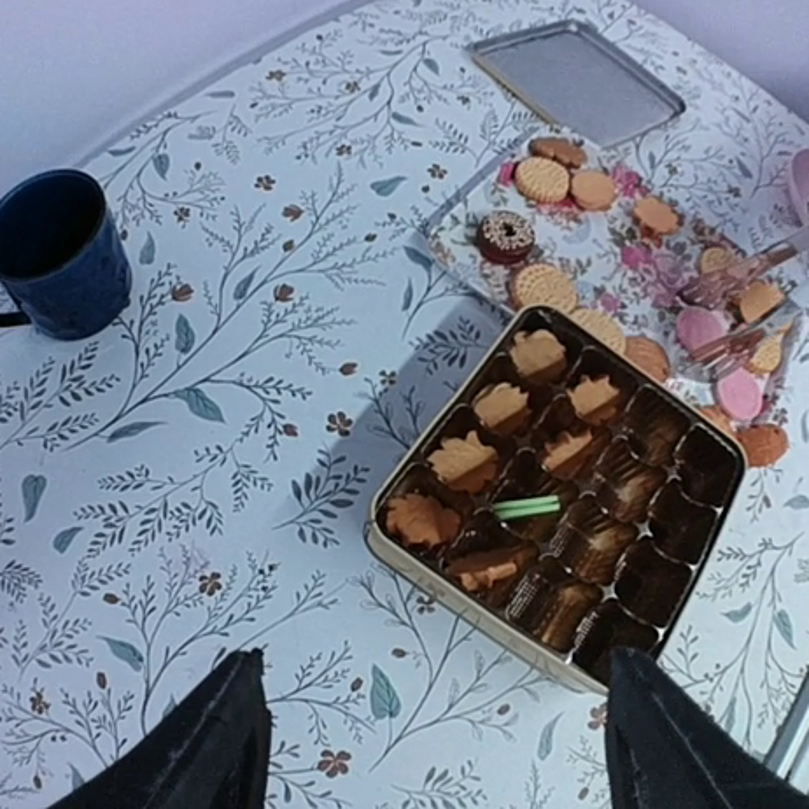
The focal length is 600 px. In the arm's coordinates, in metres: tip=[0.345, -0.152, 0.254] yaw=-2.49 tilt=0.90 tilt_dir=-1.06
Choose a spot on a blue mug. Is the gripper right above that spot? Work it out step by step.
Blue mug: pixel (49, 247)
Spot straight below the gripper: (366, 654)
Error right in the image ≈ -0.241 m
Error up in the image ≈ 0.245 m
Image right, in the arm's axes = (cos(yaw), sin(yaw)) = (cos(-2.49), sin(-2.49)) = (-0.795, -0.606)
Image up, in the arm's axes = (-sin(yaw), cos(yaw)) = (0.606, -0.795)
Move = error right × image right + error up × image up = -0.241 × (-0.795, -0.606) + 0.245 × (0.606, -0.795) = (0.340, -0.049) m
New position = tip + move = (0.345, -0.152) + (0.340, -0.049) = (0.685, -0.201) m
Distance to move = √(0.340² + (-0.049)²) = 0.344 m
Lined up (within 0.02 m)? 0.344 ≥ 0.02, so no
